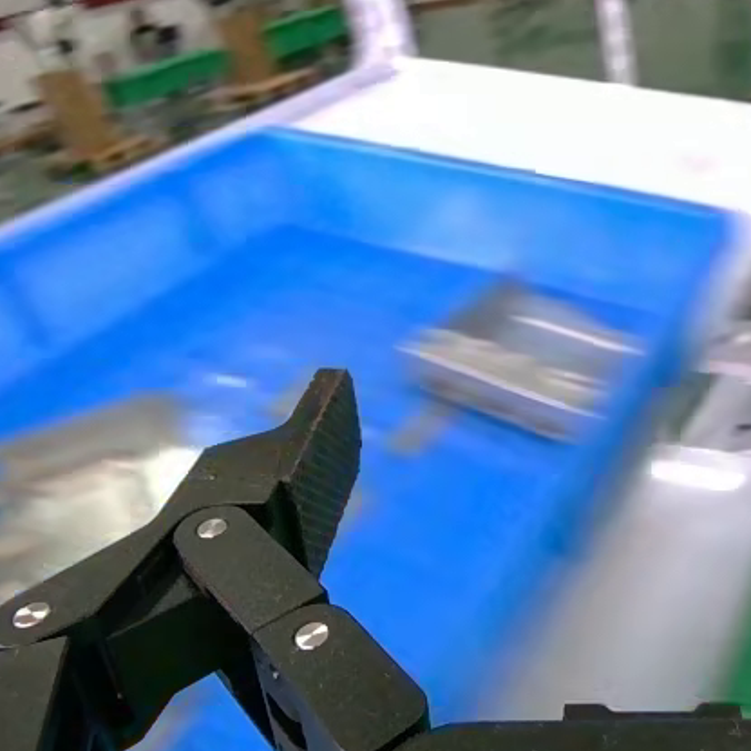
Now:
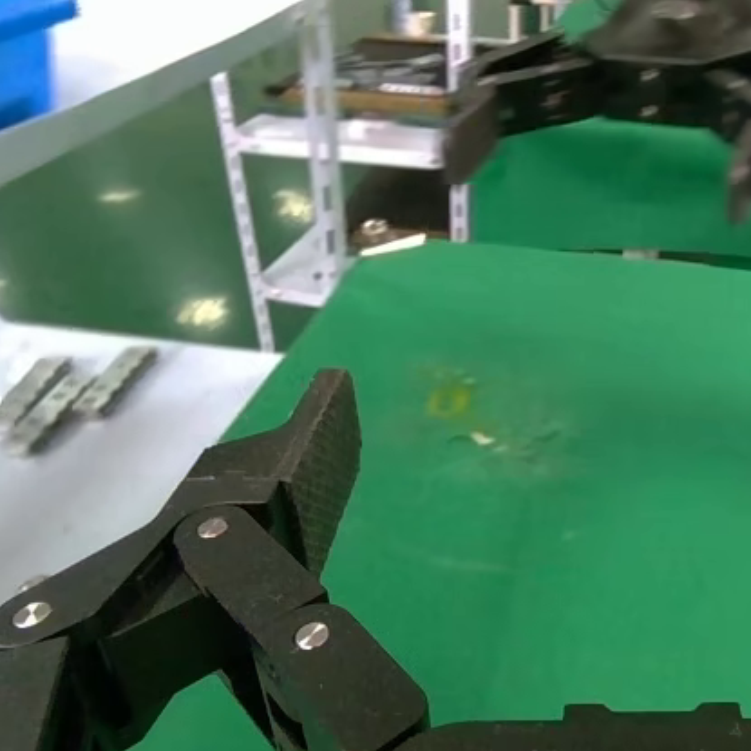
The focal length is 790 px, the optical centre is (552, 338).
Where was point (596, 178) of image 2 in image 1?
out of view
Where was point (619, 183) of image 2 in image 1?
out of view
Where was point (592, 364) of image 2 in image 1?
out of view
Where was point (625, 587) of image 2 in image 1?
out of view
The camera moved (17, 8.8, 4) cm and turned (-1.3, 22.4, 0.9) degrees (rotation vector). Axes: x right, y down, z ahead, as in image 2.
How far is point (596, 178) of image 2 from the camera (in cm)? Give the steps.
Same point in image 1: out of view, so can't triangulate
Depth: about 143.9 cm
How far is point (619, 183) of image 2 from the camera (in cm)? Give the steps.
Same point in image 1: out of view, so can't triangulate
Depth: about 144.8 cm
